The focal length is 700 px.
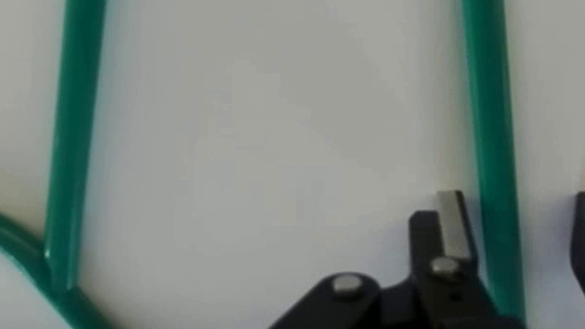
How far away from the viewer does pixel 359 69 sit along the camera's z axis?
0.167 m

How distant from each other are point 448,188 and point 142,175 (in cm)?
7.8

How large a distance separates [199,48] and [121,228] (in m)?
0.054

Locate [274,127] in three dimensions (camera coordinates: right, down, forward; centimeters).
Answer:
(-0.4, -0.9, 17.6)

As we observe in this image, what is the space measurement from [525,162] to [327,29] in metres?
0.059

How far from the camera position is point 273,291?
19.4cm

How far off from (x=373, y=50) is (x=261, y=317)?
82 millimetres

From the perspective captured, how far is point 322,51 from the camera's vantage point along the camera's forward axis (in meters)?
0.167

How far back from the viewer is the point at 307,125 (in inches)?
6.87

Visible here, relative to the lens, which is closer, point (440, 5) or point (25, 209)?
point (440, 5)

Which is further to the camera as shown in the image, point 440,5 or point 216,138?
point 216,138

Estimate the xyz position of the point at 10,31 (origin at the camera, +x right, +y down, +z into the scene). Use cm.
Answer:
(-6.6, -3.1, 17.9)

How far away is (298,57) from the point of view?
0.169 meters

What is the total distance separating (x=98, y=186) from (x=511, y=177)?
106 mm

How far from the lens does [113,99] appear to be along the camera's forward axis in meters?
0.181

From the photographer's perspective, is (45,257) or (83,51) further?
(45,257)

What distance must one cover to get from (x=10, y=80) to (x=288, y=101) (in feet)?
0.222

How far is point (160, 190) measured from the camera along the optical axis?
188mm

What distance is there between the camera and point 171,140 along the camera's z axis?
0.598 ft

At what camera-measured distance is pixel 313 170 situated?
0.179 meters

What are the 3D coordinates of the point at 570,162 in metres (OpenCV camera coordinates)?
(0.069, 0.000, 0.166)
